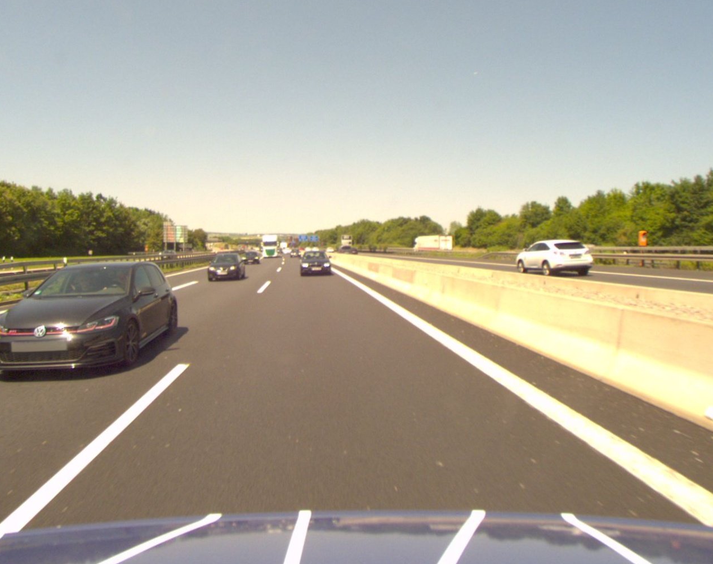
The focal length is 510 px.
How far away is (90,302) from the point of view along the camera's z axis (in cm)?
820

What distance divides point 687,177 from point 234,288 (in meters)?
73.4

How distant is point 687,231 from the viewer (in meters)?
71.6

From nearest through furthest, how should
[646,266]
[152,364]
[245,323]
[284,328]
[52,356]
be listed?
1. [52,356]
2. [152,364]
3. [284,328]
4. [245,323]
5. [646,266]

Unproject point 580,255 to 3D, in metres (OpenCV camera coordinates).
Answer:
(8.95, -1.13, 22.10)

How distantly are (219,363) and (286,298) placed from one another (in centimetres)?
925

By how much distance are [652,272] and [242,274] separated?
65.2 ft

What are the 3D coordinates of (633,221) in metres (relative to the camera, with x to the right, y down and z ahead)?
(39.87, -9.08, 79.88)

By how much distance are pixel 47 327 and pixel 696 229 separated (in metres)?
80.3

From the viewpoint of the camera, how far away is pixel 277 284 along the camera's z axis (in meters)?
23.0

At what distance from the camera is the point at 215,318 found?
41.5ft

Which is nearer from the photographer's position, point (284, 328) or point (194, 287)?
point (284, 328)

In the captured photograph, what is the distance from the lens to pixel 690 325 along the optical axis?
7.06 m

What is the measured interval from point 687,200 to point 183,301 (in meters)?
74.7

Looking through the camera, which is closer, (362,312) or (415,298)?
(362,312)

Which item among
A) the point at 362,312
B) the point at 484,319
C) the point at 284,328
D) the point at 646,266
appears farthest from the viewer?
the point at 646,266

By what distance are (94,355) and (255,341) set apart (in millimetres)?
3482

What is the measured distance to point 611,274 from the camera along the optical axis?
22.1 m

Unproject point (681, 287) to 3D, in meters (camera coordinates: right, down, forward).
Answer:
(10.96, 0.12, 18.94)

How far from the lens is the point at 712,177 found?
7190cm

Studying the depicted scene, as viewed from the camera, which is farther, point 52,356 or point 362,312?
point 362,312

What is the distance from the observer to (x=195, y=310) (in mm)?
14325

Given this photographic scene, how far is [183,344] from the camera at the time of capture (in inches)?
357
